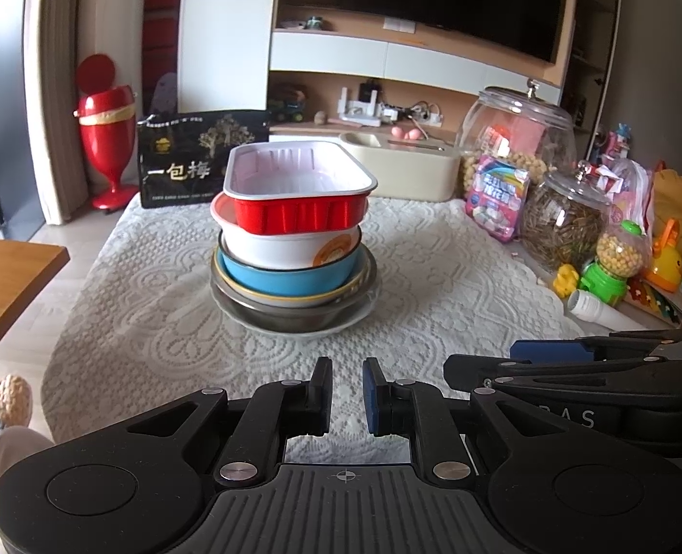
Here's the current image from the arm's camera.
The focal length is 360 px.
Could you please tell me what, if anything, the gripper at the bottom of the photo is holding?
The gripper isn't holding anything, as its jaws are open and empty.
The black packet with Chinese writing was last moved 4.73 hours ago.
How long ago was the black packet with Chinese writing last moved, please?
It was last moved 4.73 hours ago.
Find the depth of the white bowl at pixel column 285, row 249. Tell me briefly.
Around 11.5 inches.
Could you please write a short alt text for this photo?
A robot gripper faces a tabletop with stacked dishes, glass jars and other household items in a living room.
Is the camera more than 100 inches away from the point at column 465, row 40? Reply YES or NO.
NO.
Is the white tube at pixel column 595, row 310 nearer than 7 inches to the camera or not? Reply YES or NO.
NO.
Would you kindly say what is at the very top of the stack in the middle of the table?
A red and white rectangular container.
